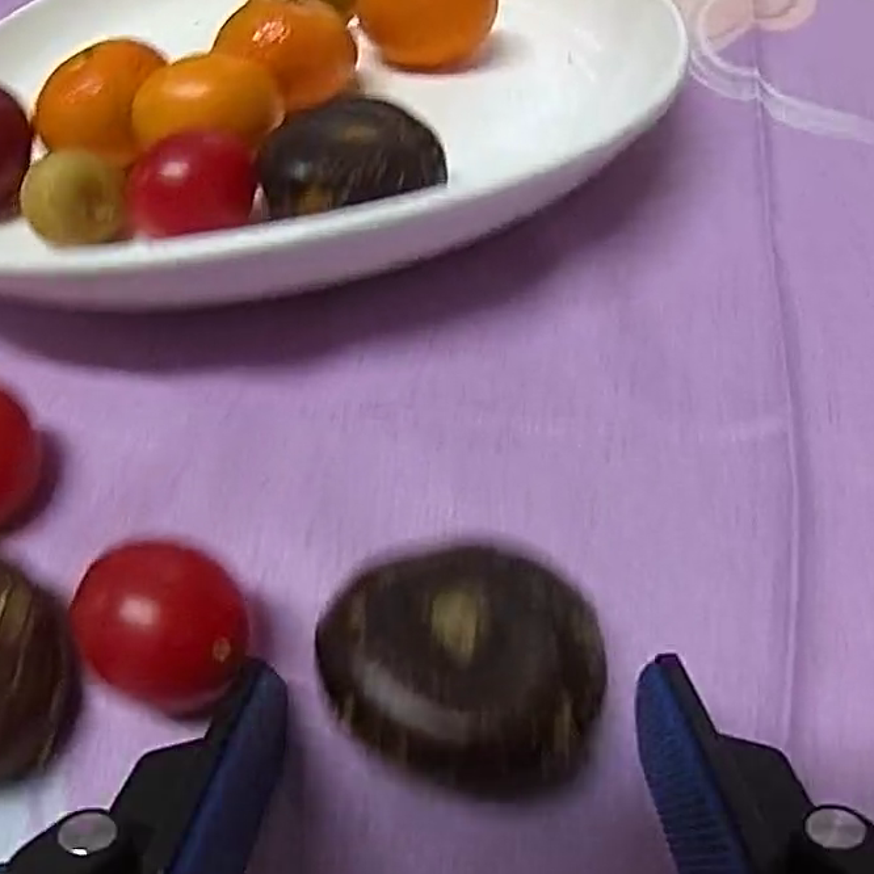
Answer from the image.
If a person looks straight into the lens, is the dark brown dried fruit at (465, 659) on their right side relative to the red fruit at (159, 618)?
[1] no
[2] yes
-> 1
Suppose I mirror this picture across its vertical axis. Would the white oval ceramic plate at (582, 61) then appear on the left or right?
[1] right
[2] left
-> 2
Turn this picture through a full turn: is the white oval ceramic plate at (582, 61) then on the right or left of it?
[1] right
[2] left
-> 1
